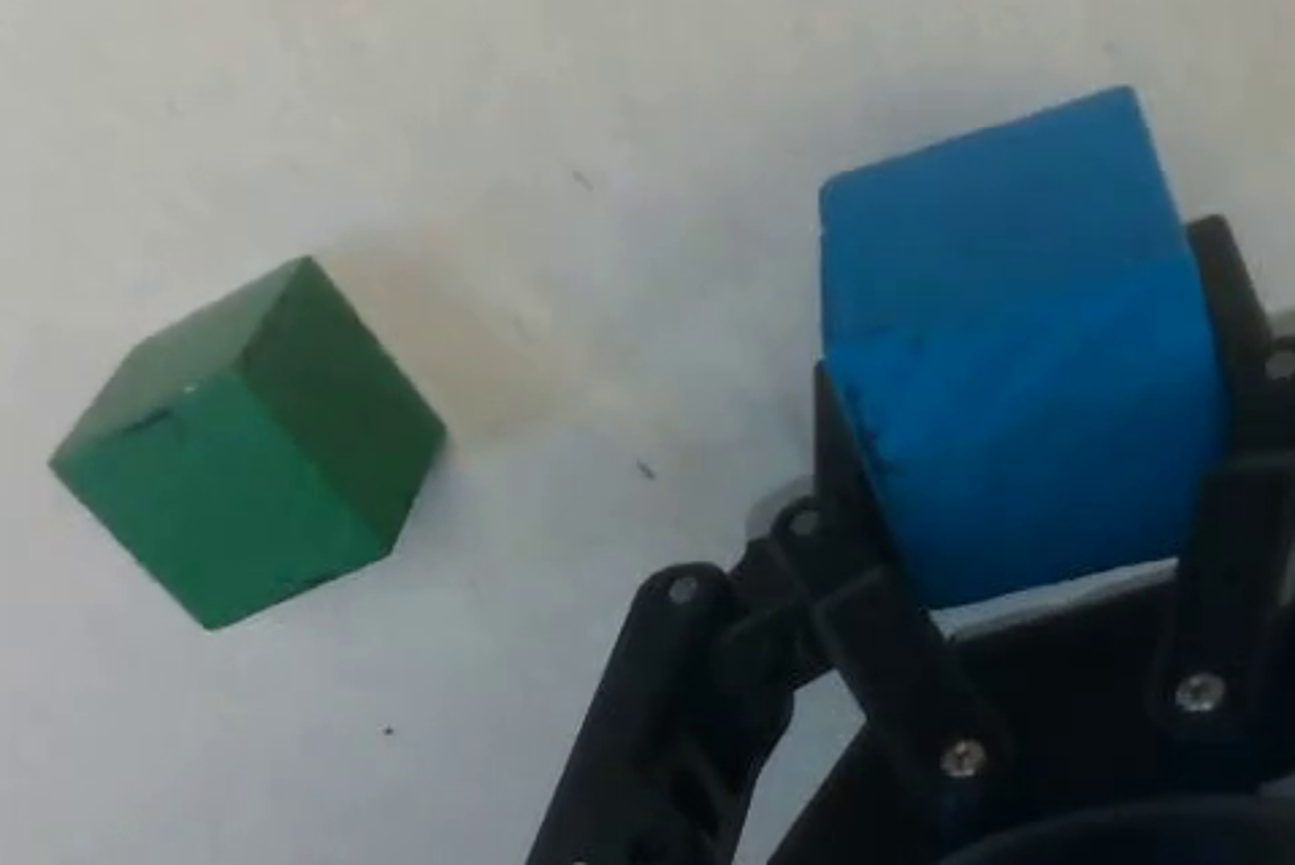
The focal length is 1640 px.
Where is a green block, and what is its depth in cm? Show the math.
Location: (258, 446)
Opposite edges: (131, 552), (385, 353)
Span in pixels = √((385 − 131)² + (552 − 353)²) = 323 px
Actual span ≈ 6.7 cm
Distance from the camera = focal length × actual span ÷ span in pixels = 1640 × 6.7 ÷ 323 = 34.0 cm
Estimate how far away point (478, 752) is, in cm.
43.5
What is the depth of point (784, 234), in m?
0.34
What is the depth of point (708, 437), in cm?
36.8
